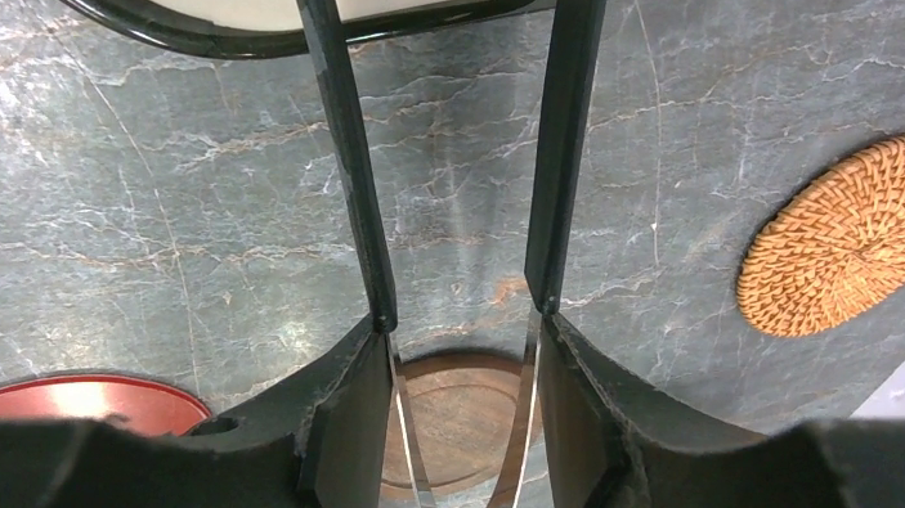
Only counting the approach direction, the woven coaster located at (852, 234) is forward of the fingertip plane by 63 mm.
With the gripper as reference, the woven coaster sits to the right.
